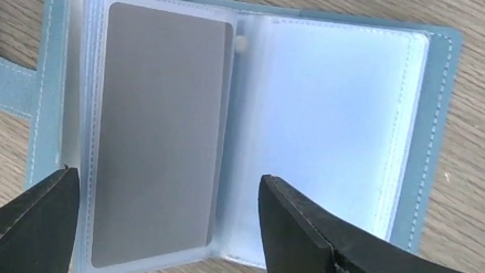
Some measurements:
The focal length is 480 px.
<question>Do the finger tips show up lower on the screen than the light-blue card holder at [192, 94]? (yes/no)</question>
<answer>Yes.</answer>
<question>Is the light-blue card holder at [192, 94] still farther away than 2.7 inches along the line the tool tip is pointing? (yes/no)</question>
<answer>No.</answer>
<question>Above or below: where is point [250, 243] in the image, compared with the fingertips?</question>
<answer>Below.</answer>
